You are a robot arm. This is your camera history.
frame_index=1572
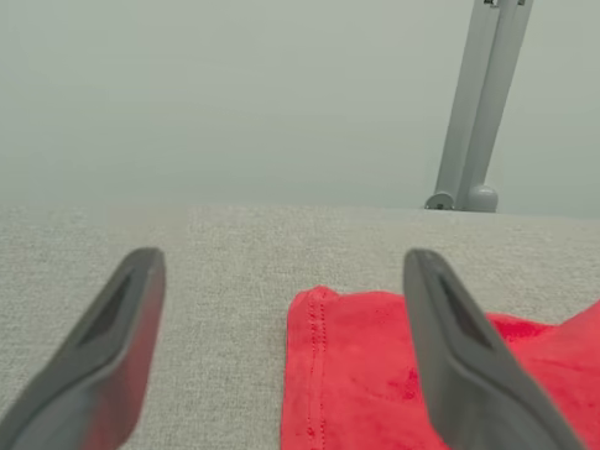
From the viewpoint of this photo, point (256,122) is 0.721 m away.
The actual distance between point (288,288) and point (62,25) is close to 0.478 m.
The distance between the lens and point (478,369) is 0.080 m.
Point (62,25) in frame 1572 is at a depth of 0.652 m.
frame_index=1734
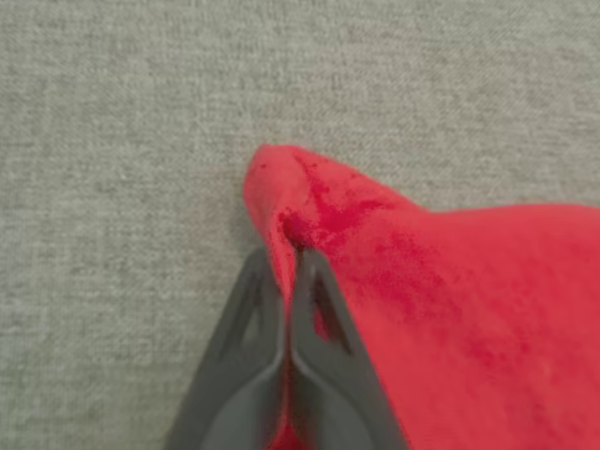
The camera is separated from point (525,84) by 0.145 m.
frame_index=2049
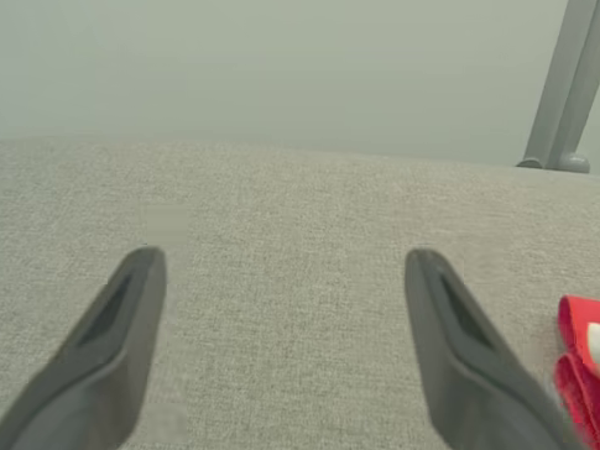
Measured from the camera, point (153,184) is 0.391 m away.
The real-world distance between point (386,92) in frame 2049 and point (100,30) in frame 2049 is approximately 0.348 m.
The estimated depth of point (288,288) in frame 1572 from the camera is 0.337 m.
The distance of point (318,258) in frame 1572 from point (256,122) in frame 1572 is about 0.383 m.
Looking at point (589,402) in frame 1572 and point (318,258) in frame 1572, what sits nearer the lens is point (589,402) in frame 1572.
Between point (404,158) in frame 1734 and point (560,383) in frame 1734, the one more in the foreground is point (560,383) in frame 1734.
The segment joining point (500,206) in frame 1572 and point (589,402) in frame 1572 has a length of 0.591 m.
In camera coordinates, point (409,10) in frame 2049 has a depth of 0.685 m.
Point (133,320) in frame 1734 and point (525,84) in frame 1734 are 0.105 m apart.
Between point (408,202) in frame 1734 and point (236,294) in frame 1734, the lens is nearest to point (236,294) in frame 1734.
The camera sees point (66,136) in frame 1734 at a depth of 0.111 m.
